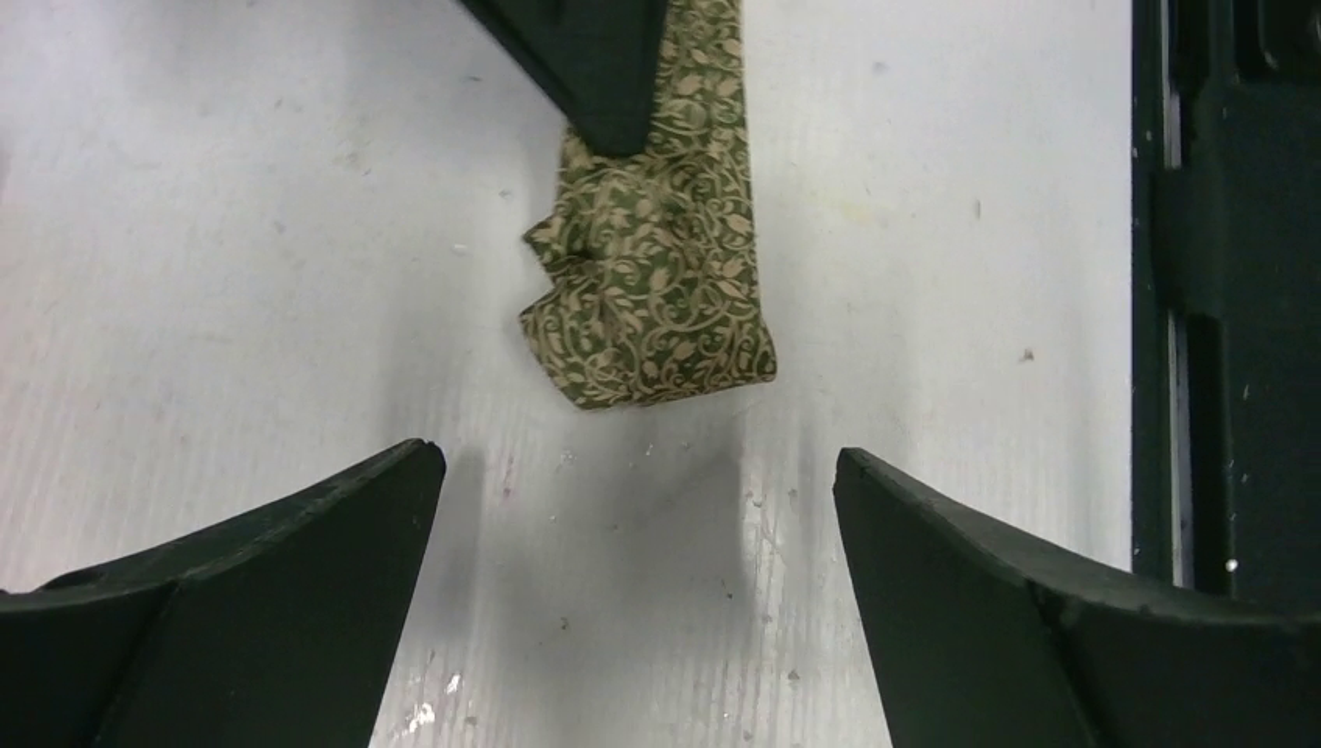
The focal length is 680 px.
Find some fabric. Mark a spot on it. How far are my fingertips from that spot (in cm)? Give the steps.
Where the fingertips would meet: pixel (633, 459), depth ≈ 14.9 cm
Fabric: pixel (644, 328), depth ≈ 15.8 cm
Forward = object depth - fingertip depth = 15.8 - 14.9 = 0.9 cm
Right of the fingertips ≈ 0.2 cm
Down from the fingertips ≈ -3.0 cm
Distance = √(forward² + right² + down²) = √(0.9² + 0.2² + (-3.0)²) = 3.1 cm
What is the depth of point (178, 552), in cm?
8.4
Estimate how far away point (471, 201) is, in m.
0.199
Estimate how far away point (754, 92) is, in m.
0.216
